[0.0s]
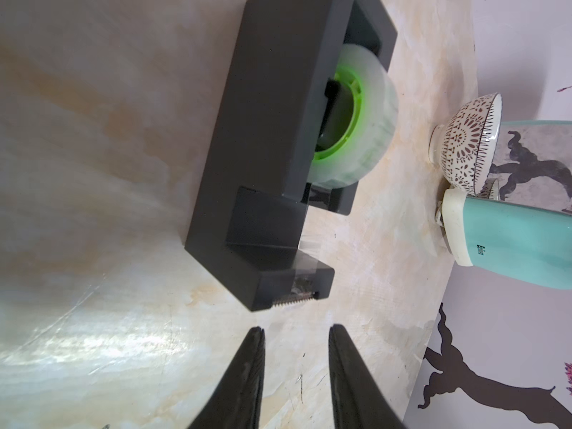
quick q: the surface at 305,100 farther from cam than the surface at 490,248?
no
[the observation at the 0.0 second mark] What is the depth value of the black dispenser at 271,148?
79 millimeters
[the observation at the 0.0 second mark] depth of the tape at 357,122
77 millimeters
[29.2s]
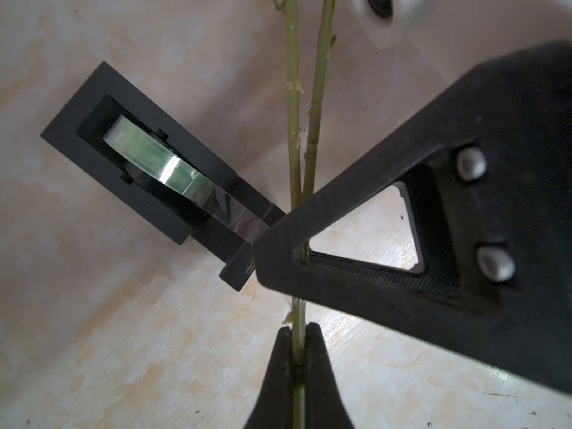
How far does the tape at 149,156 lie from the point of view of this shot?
104 millimeters
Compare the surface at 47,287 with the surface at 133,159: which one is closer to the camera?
the surface at 133,159
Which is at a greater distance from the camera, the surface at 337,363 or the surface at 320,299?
the surface at 337,363
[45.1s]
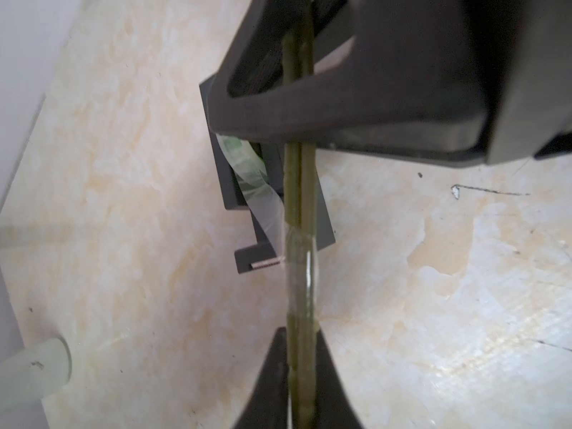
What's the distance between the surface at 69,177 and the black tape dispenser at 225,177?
322 millimeters
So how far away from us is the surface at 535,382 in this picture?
122 millimeters
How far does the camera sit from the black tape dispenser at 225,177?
141 millimeters
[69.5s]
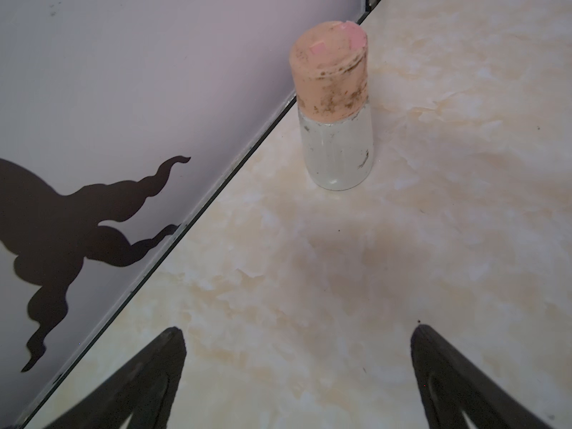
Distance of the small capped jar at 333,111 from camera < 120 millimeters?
no
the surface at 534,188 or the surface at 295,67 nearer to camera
the surface at 295,67
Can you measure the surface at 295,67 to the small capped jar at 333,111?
35 millimeters
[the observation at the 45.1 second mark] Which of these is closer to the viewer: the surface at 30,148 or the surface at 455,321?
the surface at 455,321
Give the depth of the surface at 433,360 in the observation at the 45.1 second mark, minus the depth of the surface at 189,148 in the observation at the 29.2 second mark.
28 millimeters
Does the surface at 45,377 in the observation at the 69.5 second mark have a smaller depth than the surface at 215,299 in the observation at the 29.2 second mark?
no
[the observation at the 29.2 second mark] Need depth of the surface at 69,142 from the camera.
112 millimeters
